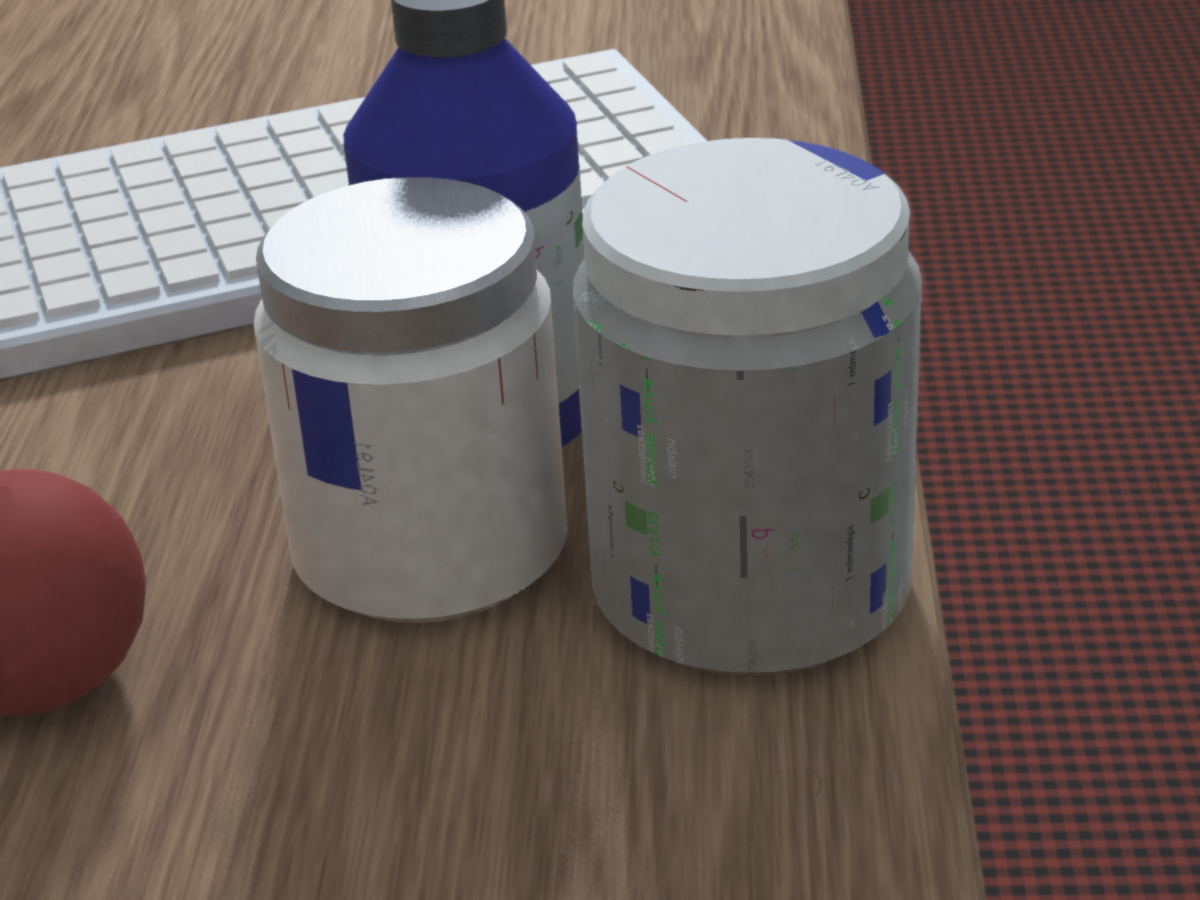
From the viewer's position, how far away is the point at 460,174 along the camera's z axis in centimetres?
56.8

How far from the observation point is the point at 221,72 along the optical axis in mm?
868

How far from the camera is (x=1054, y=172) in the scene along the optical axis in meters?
2.462

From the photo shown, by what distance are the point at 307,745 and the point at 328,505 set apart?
6.0cm

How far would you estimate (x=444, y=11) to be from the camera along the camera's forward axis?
56.1 centimetres

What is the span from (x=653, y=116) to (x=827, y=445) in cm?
30.3

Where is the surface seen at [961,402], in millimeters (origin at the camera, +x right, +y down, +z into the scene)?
(344, -45, 2066)

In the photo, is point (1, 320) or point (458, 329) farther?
point (1, 320)

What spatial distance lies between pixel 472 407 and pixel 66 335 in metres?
0.202

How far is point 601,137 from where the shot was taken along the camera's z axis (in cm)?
75.9

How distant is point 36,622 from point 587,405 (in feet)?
0.453

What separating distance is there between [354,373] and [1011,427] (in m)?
1.574

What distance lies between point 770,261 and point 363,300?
0.097 metres

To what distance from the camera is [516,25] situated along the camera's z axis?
894 millimetres

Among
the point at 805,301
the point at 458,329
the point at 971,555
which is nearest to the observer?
the point at 805,301

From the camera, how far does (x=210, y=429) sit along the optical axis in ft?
2.110

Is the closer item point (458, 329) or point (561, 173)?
point (458, 329)

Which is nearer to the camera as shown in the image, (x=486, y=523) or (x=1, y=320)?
(x=486, y=523)

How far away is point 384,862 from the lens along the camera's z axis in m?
0.486

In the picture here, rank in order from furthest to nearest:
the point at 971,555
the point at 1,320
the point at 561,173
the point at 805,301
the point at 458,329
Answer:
the point at 971,555
the point at 1,320
the point at 561,173
the point at 458,329
the point at 805,301

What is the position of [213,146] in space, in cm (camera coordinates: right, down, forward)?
(-13.7, -10.7, 76.9)

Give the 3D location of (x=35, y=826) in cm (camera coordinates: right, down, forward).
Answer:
(-13.0, 8.7, 50.2)

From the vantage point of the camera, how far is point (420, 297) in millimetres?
507
